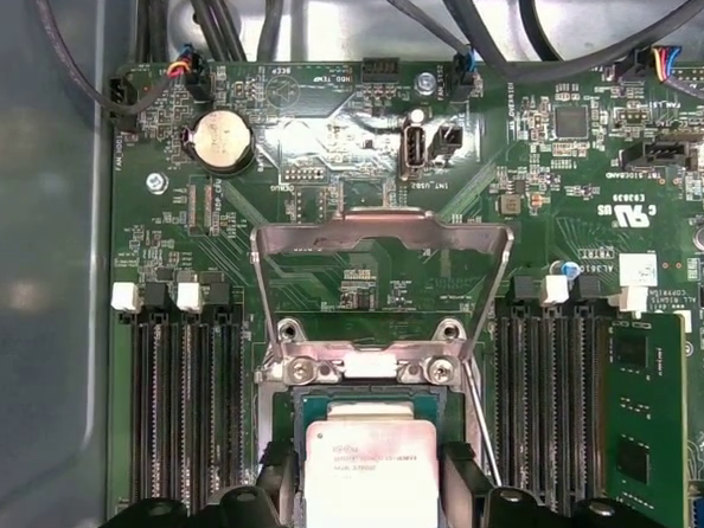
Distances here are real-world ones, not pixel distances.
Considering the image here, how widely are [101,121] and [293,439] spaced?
0.13 meters

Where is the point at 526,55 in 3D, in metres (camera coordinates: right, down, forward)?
(0.067, -0.080, 0.183)

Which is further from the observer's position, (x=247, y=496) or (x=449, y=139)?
(x=449, y=139)

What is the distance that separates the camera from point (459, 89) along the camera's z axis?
0.526ft

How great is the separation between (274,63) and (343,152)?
0.04 metres

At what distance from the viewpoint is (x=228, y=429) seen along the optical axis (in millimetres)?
157

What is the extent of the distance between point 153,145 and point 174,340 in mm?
69

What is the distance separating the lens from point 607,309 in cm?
15.4

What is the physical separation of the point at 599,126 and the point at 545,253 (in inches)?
1.97

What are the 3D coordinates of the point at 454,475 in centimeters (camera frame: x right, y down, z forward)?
(3.0, 6.2, 13.6)

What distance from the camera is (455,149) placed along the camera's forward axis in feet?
0.53

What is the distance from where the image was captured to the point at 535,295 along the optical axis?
0.497 feet

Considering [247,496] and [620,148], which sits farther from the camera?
[620,148]

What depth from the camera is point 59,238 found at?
0.14 metres

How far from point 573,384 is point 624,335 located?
23 mm

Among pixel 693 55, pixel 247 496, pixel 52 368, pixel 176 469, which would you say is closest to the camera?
pixel 247 496

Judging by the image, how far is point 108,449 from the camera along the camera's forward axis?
15.5 cm

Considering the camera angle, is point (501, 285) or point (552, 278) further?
point (501, 285)

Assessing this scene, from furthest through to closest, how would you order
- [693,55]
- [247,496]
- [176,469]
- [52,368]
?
1. [693,55]
2. [176,469]
3. [52,368]
4. [247,496]

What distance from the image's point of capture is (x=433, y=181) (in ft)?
0.55

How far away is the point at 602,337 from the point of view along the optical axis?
0.512 feet

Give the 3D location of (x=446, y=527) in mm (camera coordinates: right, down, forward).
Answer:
(32, 88, 155)

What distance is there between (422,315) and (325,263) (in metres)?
0.04
